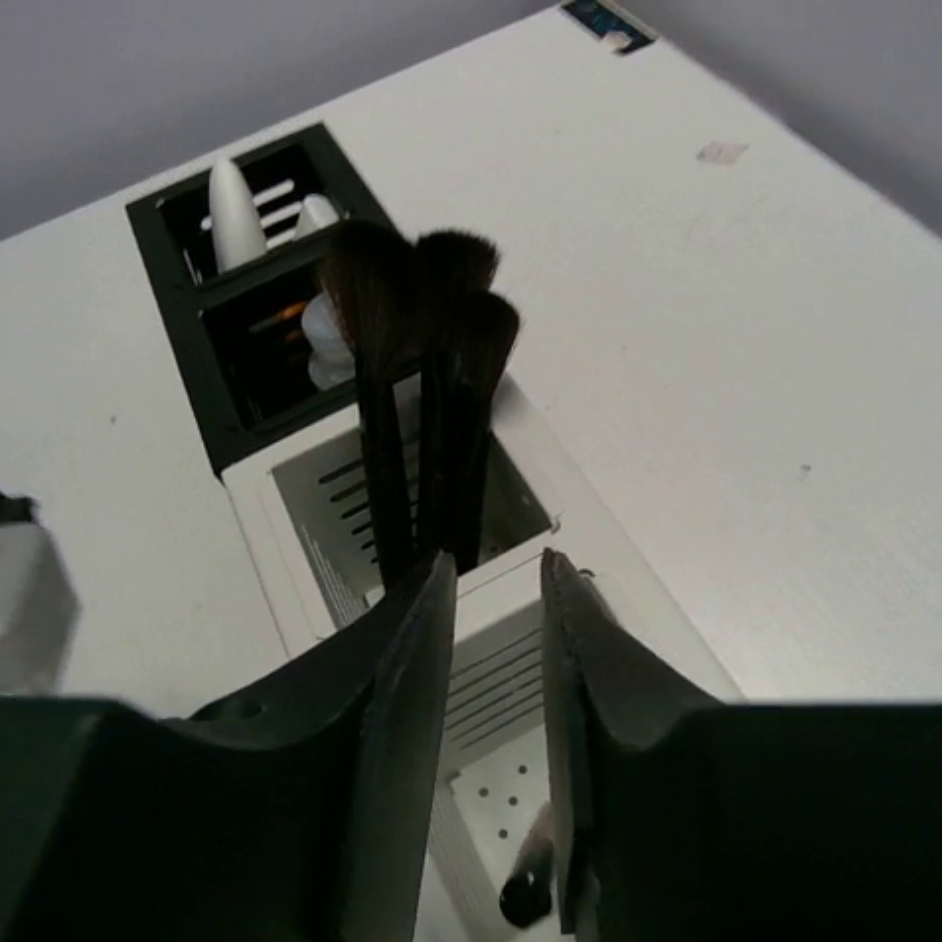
Operator: If you covered the left half of this photo with your hand, would most of the white slotted box at 295,536 still be visible?
Robot: no
Operator: Would turning the camera to the right make the white slotted box at 295,536 drift toward the edge of the frame?
Robot: yes
